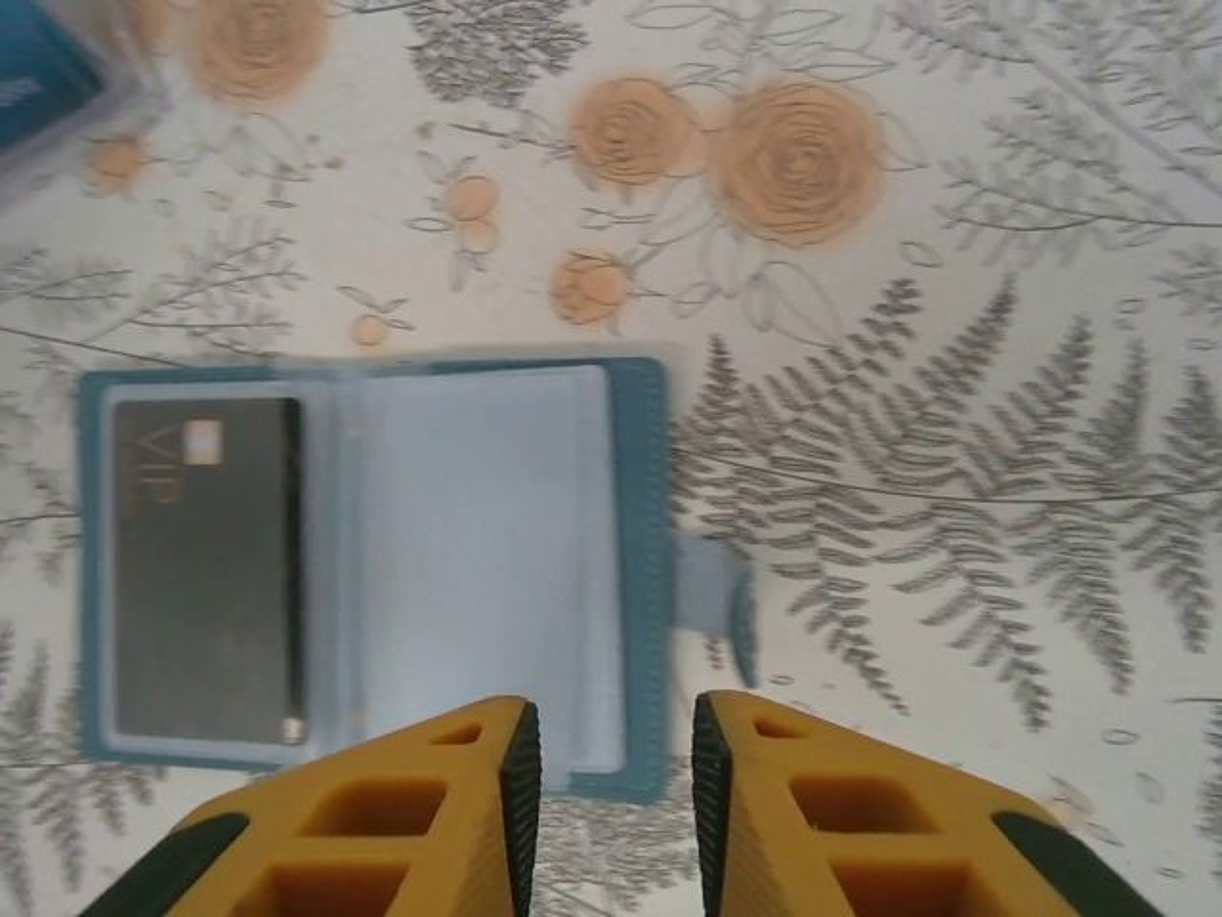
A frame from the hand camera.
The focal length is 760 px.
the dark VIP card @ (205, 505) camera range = 189mm
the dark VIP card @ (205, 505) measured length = 88mm
